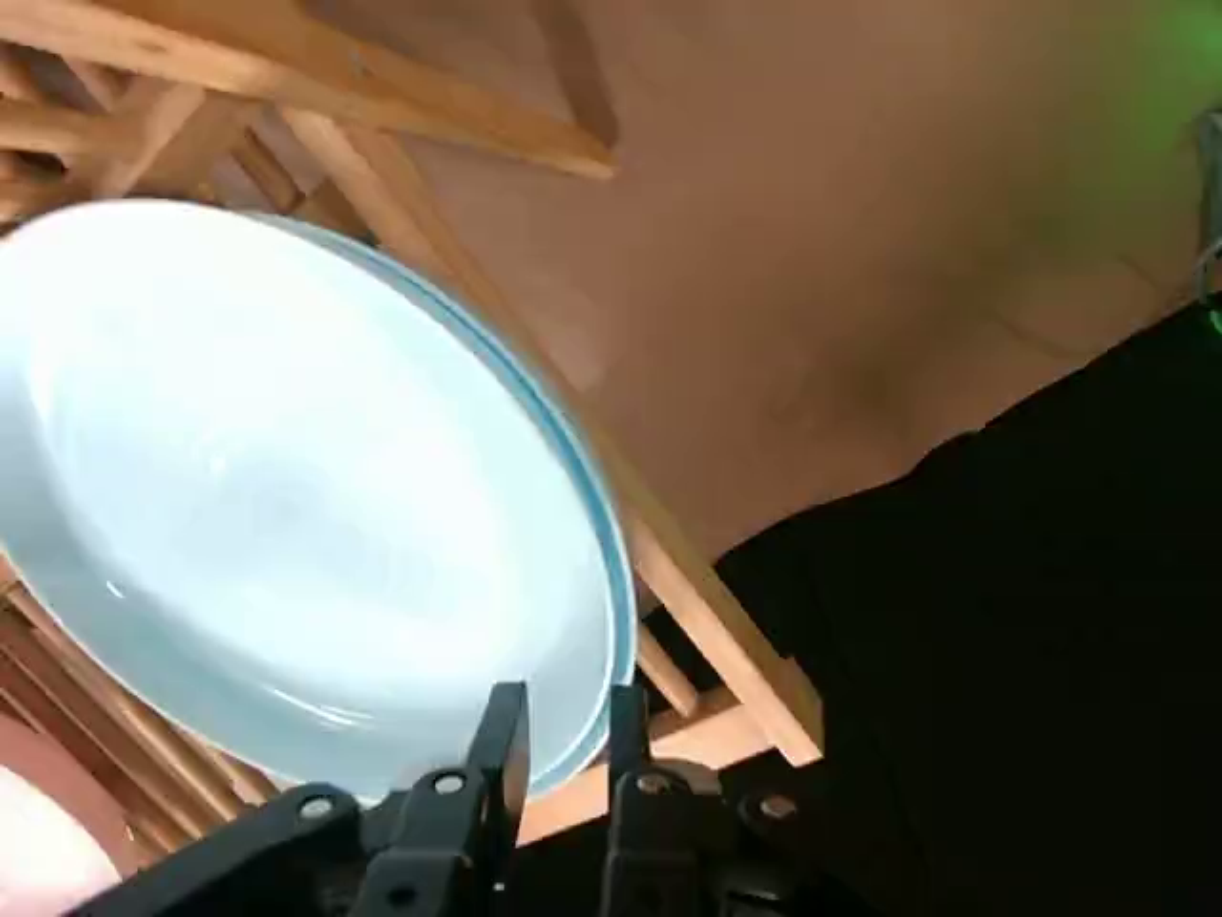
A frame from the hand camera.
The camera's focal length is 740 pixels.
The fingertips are 10.6 inches off the table.
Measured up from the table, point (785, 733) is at 10.6 inches.
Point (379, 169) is 5.8 inches above the table.
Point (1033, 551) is 4.3 inches above the table.
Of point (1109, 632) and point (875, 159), point (875, 159) is lower.
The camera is 12.4 inches above the table.
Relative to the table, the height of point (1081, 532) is 4.5 inches.
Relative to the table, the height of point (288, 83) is 6.0 inches.
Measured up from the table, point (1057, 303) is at 0.0 inches.
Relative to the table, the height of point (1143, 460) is 3.4 inches.
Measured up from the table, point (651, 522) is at 8.7 inches.
